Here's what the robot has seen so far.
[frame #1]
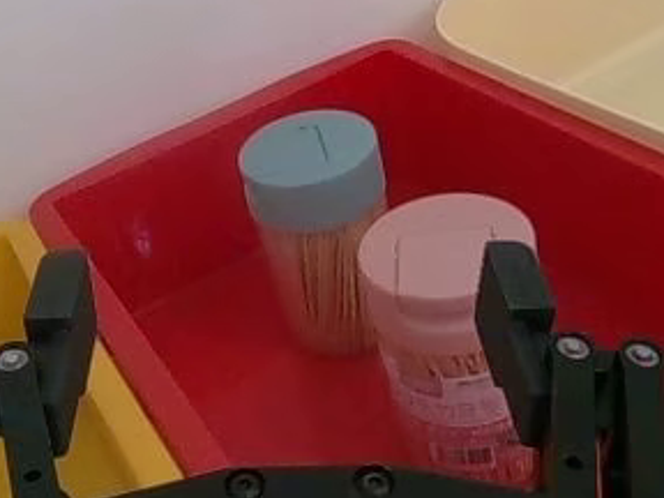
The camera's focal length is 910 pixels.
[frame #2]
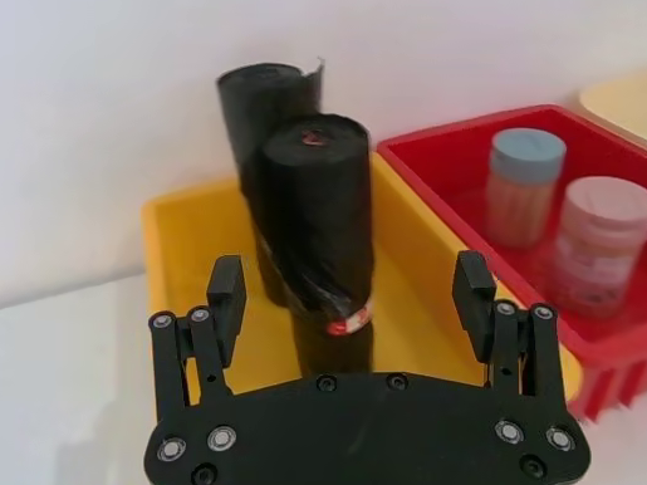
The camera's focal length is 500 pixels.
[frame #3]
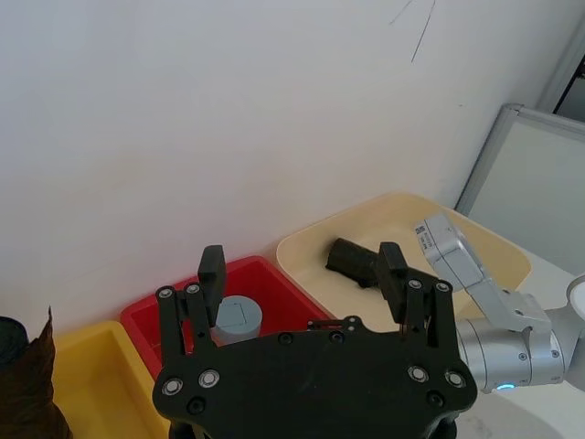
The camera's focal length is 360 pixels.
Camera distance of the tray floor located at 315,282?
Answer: Around 0.542 metres.
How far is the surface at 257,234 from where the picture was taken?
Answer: Maybe 0.466 metres.
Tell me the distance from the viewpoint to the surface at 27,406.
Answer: Roughly 0.221 metres.
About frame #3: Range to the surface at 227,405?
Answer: The camera is 0.096 metres from the surface at 227,405.
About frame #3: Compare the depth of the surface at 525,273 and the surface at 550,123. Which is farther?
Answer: The more distant is the surface at 550,123.
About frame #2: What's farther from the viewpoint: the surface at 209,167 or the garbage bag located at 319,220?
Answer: The surface at 209,167 is more distant.
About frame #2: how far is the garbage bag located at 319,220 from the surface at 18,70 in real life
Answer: Looks like 0.235 metres.
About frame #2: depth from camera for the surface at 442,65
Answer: About 0.396 metres.
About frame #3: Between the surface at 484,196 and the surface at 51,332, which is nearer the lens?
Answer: The surface at 51,332 is the nearer one.
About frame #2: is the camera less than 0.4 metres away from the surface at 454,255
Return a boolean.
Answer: true
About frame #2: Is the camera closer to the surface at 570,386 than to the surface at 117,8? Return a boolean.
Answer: true
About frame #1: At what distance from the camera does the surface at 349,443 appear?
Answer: It's about 0.317 metres away.
